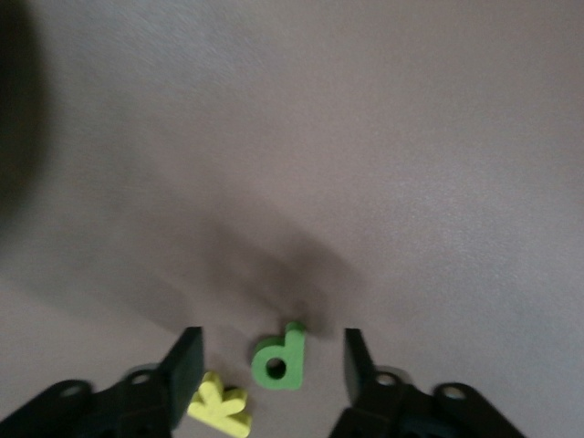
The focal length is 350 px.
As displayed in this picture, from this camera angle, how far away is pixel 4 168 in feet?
0.50

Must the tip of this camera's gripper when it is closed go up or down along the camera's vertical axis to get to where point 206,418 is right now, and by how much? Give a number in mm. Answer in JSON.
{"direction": "down", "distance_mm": 34}

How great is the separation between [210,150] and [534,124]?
138mm

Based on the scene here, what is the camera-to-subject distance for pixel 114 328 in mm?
170

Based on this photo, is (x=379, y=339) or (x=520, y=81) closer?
(x=520, y=81)

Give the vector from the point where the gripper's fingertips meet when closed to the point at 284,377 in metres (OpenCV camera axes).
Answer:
(0.005, 0.011, 0.004)

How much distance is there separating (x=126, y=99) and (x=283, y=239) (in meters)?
0.09

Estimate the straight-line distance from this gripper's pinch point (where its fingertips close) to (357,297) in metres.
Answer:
0.05

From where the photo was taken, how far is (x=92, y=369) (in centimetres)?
17.6

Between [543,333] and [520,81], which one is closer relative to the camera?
[520,81]

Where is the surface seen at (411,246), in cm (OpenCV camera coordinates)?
(5.3, 1.1, 16.1)

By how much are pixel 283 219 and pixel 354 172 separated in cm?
3.7

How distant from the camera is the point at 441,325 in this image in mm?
170

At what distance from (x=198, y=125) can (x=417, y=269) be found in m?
0.12

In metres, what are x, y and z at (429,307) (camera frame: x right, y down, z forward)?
(0.064, 0.040, 0.168)

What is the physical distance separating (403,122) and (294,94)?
0.156 ft

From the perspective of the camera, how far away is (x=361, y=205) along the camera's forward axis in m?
0.16

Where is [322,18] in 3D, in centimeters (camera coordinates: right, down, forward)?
(1.1, -8.1, 14.0)

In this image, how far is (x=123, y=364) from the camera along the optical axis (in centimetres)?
17.5

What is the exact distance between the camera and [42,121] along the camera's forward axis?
5.83 inches

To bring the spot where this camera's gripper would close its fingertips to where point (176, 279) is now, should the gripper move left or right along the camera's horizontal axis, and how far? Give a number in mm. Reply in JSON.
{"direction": "left", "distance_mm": 45}

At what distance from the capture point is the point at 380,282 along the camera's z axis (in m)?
0.17

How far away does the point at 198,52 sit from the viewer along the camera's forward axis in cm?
14.3

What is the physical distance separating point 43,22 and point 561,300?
0.842 feet
